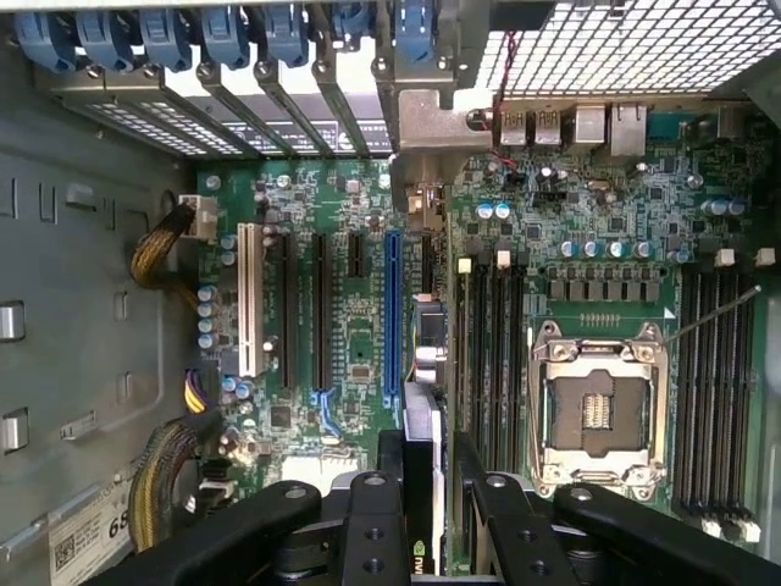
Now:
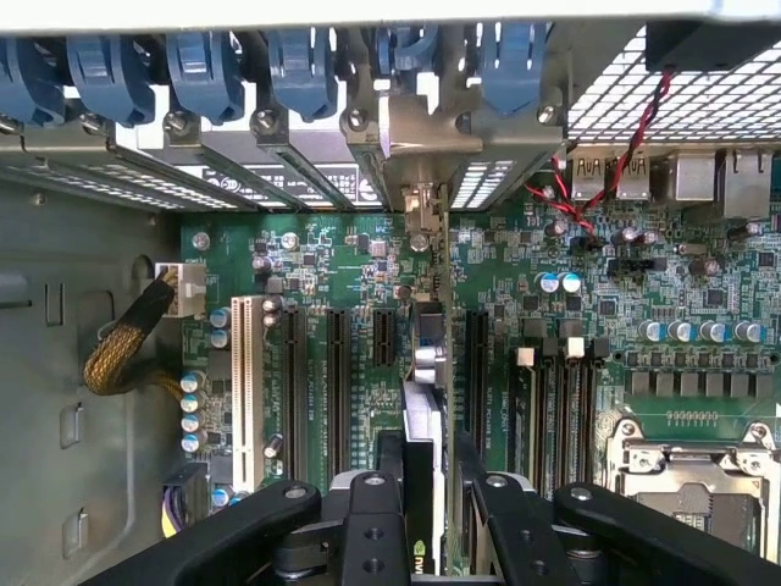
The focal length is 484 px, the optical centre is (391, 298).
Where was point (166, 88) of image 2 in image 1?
[199, 47]
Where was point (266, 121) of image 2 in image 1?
[263, 68]
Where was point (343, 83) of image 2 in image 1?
[313, 43]
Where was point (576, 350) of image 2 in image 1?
[504, 260]
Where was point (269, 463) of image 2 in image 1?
[267, 358]
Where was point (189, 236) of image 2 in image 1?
[204, 178]
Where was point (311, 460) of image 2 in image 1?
[301, 357]
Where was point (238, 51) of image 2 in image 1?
[246, 23]
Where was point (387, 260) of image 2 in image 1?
[360, 196]
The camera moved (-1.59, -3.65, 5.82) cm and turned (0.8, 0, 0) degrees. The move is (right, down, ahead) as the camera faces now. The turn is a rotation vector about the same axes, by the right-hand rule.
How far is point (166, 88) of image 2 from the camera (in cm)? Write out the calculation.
In image 1: (199, 47)
Lens distortion: small
With the camera's turn undone = (199, 47) rotated by (-0.8, 0, 0) degrees = (200, 56)
Disparity in x = 200 - 166 = 34 px
Pixels from centre = 200 - 391 = -191 px
Depth = (focal length * move right - pixels from centre * move ahead) / disparity = (484 * (-1.59) - (-191) * 5.82) / 34 = (-769.56 - (-1111.62)) / 34 = 342.06 / 34 = 10.1 cm
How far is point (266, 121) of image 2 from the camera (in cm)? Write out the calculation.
In image 1: (263, 68)
Lens distortion: small
With the camera's turn undone = (263, 68) rotated by (-0.8, 0, 0) degrees = (264, 76)
Disparity in y = 76 - 121 = -45 px
Pixels from centre = 76 - 298 = -222 px
Depth = (focal length * move down - pixels from centre * move ahead) / disparity = (484 * (-3.65) - (-222) * 5.82) / (-45) = (-1766.6 - (-1292.04)) / (-45) = -474.56 / (-45) = 10.5 cm
